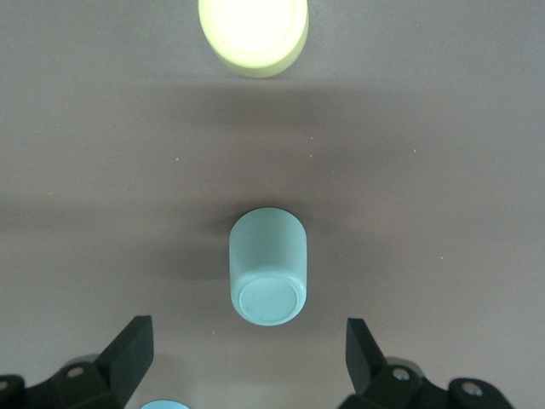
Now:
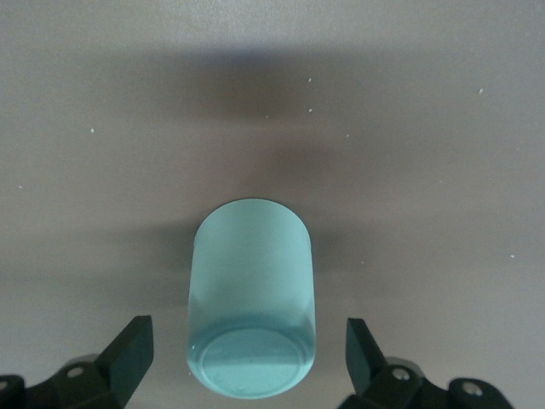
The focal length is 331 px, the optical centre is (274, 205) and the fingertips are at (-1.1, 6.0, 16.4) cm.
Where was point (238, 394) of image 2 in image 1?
[259, 321]
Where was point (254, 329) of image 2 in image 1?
[272, 277]
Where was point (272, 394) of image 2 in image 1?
[280, 322]
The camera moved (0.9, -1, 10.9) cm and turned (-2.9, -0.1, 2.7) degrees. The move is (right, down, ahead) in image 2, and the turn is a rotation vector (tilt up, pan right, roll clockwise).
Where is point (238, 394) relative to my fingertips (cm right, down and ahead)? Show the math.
Same point in image 1: (259, 321)
Lens distortion: small
Corrected for the turn = (259, 321) rotated by (2.9, 0.1, -2.7) degrees = (265, 303)
Shift in y = 303 - 394 = -91 px
Pixels from centre = 303 - 205 = 98 px
Depth = (focal length · move down - pixels from centre · move ahead) / shift = (331 · (-1) - 98 · 10.9) / (-91) = (-331 - 1068.2) / (-91) = -1399.2 / (-91) = 15.4 cm
Right of the camera = (x - centre x) · depth / focal length = (238 - 274) · 15.4 / 331 = -1.7 cm
Down from the camera = (y - centre y) · depth / focal length = (394 - 205) · 15.4 / 331 = 8.8 cm
From the fingertips = (right, down, depth) - fingertips = (-1.7, 8.8, 15.4) - (-1.1, 6.0, 16.4) = (-0.6, 2.8, -1.0) cm
Between the fingers? no
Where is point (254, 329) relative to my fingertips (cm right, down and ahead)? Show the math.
Same point in image 1: (272, 277)
Lens distortion: small
Corrected for the turn = (272, 277) rotated by (2.9, 0.1, -2.7) degrees = (276, 260)
Shift in y = 260 - 329 = -69 px
Pixels from centre = 260 - 205 = 55 px
Depth = (focal length · move down - pixels from centre · move ahead) / shift = (331 · (-1) - 55 · 10.9) / (-69) = (-331 - 599.5) / (-69) = -930.5 / (-69) = 13.5 cm
Right of the camera = (x - centre x) · depth / focal length = (254 - 274) · 13.5 / 331 = -0.8 cm
Down from the camera = (y - centre y) · depth / focal length = (329 - 205) · 13.5 / 331 = 5.1 cm
From the fingertips = (right, down, depth) - fingertips = (-0.8, 5.1, 13.5) - (-1.1, 6.0, 16.4) = (0.3, -0.9, -2.9) cm
Between the fingers? maybe
